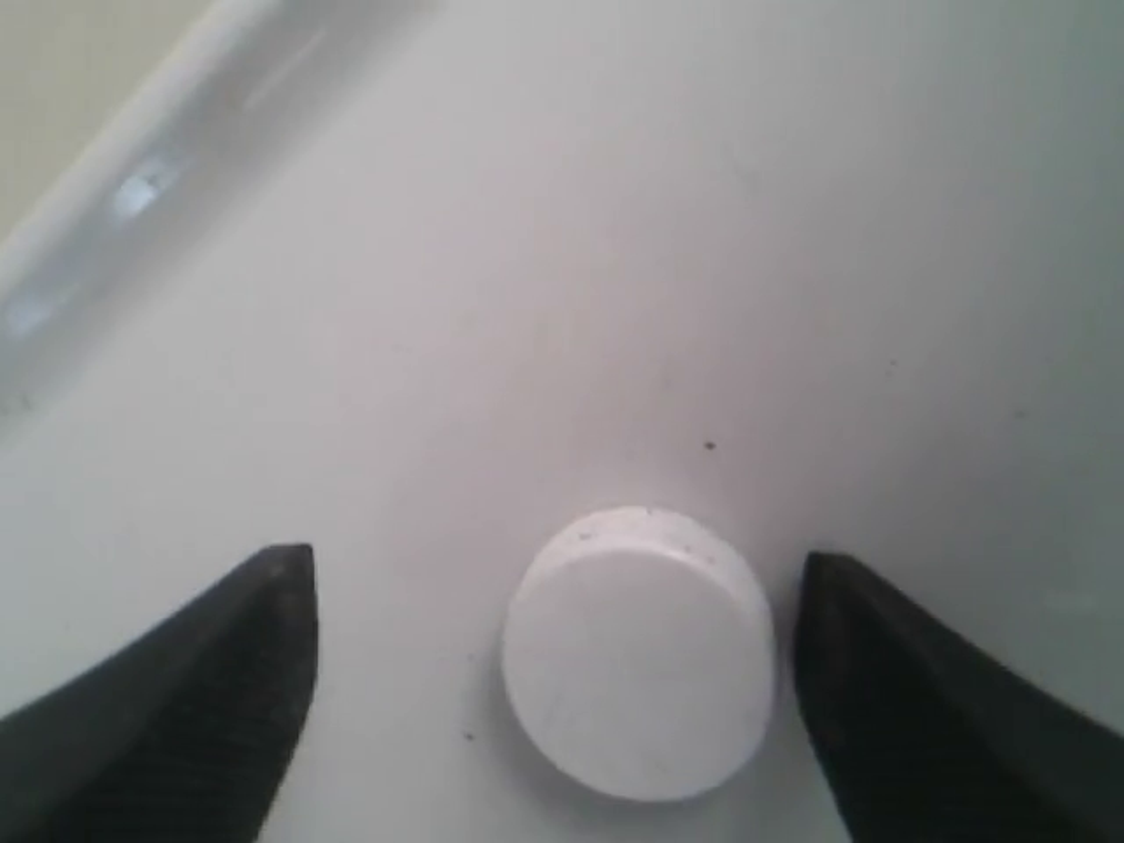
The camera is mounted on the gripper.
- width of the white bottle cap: 4.0cm
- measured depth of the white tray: 13.2cm
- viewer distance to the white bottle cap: 12.7cm
